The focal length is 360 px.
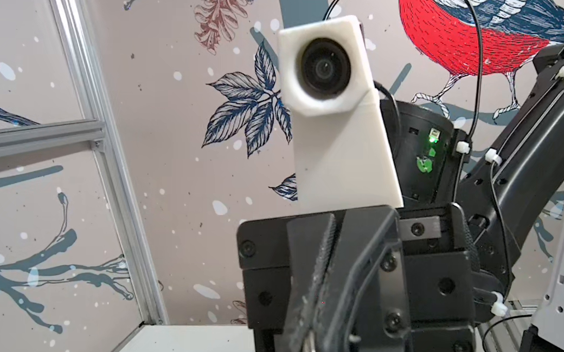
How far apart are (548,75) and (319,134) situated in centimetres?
28.2

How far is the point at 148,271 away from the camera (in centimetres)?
87.9

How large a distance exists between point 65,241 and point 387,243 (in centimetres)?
75.8

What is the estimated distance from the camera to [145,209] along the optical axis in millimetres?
851

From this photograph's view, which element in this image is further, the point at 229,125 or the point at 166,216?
the point at 166,216

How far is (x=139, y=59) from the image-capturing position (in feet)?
2.517

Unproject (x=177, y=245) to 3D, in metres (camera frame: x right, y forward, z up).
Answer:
(-0.231, 0.847, -0.149)

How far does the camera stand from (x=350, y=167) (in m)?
0.152

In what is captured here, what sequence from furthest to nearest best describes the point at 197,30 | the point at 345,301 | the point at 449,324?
the point at 197,30 > the point at 449,324 > the point at 345,301

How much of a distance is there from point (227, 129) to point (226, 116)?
23mm

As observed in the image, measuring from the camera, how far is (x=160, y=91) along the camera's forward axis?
769 millimetres

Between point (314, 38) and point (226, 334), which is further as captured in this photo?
point (226, 334)

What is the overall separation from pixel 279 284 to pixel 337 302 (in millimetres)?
79

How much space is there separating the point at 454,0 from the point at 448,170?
462 millimetres

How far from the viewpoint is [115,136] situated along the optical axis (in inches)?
32.32

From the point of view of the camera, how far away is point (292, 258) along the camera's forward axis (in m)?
0.119

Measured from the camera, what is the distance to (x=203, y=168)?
2.556 ft

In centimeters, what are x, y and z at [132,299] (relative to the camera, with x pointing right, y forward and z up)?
(-33.9, 86.5, -26.9)

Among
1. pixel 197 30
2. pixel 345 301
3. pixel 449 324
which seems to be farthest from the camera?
pixel 197 30

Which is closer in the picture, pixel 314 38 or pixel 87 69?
pixel 314 38

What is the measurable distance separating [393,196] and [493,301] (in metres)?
0.147

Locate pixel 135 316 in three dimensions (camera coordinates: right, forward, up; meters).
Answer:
(-0.334, 0.867, -0.307)

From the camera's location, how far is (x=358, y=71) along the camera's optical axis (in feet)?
0.479
